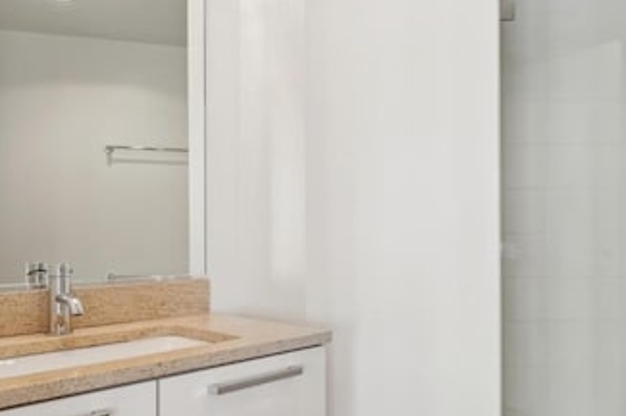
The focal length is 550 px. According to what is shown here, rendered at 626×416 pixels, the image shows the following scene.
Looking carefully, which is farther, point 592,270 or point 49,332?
point 592,270

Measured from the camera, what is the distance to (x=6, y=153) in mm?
1617

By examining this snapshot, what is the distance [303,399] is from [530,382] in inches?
43.4

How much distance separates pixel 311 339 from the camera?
4.86 ft

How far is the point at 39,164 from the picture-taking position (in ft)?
5.46

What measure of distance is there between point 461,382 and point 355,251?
21.6 inches

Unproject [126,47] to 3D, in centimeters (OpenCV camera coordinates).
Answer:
(-55, -49, 184)

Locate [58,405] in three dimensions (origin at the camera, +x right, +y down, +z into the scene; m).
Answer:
(-0.46, 0.37, 1.10)

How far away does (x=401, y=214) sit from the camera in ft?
5.77

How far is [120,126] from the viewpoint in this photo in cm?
181

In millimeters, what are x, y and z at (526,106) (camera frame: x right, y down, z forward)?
(866, -409, 2108)

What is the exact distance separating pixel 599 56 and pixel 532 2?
36 cm

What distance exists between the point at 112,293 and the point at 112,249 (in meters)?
0.13

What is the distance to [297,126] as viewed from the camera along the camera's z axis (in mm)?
1838

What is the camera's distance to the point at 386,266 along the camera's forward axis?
1760 millimetres

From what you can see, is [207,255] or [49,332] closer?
[49,332]

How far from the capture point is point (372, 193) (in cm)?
178

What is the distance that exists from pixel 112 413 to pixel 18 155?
32.1 inches

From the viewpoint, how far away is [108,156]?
178 cm

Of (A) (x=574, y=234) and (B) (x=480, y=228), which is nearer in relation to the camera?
(B) (x=480, y=228)

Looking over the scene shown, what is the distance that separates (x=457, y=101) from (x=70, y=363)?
131 cm
